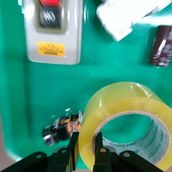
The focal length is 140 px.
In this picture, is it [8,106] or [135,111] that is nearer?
[135,111]

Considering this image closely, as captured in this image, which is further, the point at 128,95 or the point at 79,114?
the point at 79,114

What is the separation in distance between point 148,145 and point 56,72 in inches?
6.45

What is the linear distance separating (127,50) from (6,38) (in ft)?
0.536

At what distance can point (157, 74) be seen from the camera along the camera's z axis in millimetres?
209

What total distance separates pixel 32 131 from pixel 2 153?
0.282 ft

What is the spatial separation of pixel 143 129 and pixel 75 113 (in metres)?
0.125

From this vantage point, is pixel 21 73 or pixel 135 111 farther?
pixel 21 73

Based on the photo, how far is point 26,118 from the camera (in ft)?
0.817

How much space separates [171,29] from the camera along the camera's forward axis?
166mm

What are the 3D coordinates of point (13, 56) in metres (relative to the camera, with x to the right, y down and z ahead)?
(-0.100, -0.041, 0.199)

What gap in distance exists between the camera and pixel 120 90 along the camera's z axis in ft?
0.440

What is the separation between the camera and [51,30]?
0.501 ft

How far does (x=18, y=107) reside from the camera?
0.747ft

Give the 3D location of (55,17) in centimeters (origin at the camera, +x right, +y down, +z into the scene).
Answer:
(-3.2, -7.2, 14.8)

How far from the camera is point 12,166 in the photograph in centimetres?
10.2

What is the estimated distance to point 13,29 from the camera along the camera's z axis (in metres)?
0.191
